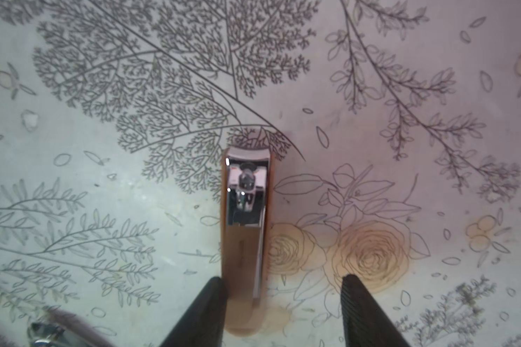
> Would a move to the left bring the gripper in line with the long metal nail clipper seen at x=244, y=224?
yes
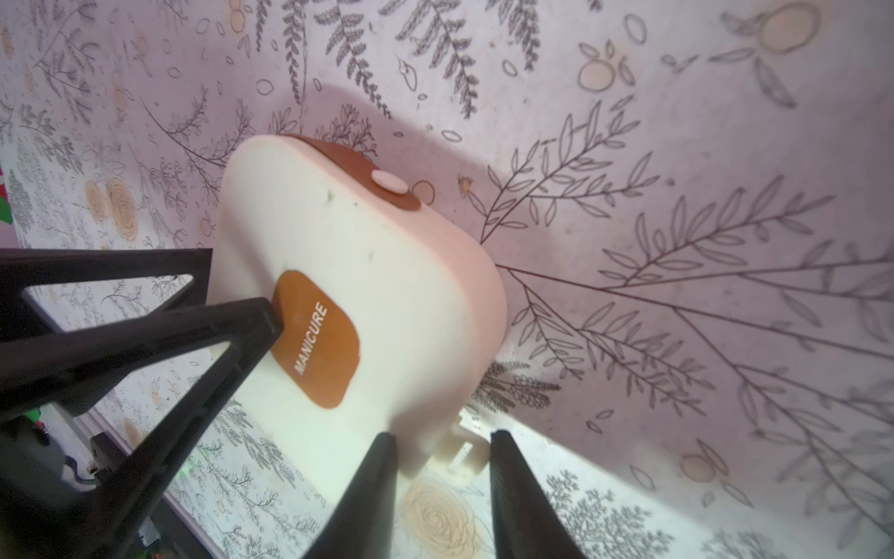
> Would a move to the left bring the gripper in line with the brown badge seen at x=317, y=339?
yes
